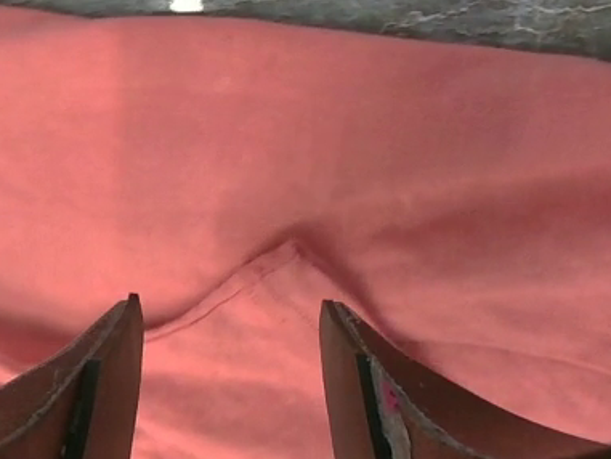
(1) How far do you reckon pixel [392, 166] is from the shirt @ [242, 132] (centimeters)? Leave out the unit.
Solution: 4.1
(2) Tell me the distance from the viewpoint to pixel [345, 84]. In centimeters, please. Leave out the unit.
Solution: 15.9
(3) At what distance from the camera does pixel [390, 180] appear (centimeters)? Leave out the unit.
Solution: 16.8
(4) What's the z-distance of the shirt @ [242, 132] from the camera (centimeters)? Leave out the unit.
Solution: 17.0
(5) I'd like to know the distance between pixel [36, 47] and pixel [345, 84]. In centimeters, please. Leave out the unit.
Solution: 8.7
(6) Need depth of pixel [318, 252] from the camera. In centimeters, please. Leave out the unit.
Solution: 17.8
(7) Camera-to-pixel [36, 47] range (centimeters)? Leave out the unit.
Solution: 16.9
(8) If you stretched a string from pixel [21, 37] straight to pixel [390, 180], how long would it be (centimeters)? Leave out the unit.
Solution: 11.0
